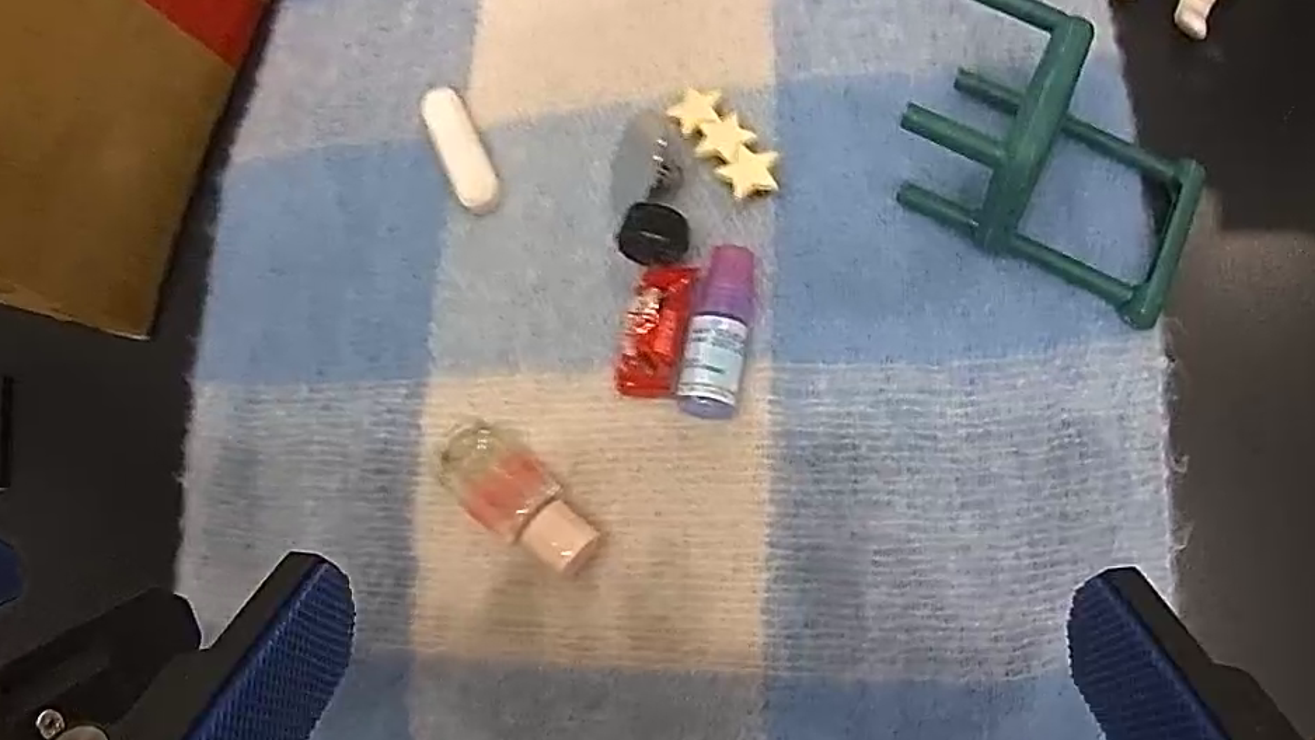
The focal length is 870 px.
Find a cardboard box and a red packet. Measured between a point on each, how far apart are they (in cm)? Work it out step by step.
Cardboard box: at (6, 44), depth ≈ 25.2 cm
Red packet: at (652, 328), depth ≈ 28.3 cm
Offset across the image ≈ 29.1 cm
Depth offset = 28.3 - 25.2 = 3.1 cm
Straight-line distance = √(offset across the image² + depth offset²) = √(29.1² + 3.1²) = 29.3 cm
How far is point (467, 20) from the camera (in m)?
0.357
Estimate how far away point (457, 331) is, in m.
0.315
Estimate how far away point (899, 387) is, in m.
0.273
